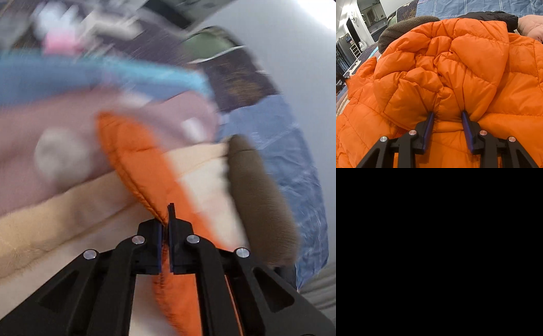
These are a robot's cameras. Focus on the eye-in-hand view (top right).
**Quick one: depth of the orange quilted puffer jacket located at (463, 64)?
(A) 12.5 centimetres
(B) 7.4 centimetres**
(A) 12.5 centimetres

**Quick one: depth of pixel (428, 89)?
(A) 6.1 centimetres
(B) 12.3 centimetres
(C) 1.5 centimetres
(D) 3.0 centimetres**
(B) 12.3 centimetres

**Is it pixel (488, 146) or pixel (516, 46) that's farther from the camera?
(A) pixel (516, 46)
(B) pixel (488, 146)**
(A) pixel (516, 46)

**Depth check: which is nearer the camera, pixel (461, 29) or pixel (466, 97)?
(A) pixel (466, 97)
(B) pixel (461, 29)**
(A) pixel (466, 97)

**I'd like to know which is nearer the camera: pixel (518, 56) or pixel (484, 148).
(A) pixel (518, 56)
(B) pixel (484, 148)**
(B) pixel (484, 148)

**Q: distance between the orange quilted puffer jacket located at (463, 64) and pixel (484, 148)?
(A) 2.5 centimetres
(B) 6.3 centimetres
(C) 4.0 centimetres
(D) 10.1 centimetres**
(D) 10.1 centimetres

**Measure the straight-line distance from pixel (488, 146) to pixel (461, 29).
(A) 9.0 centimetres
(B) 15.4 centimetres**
(B) 15.4 centimetres

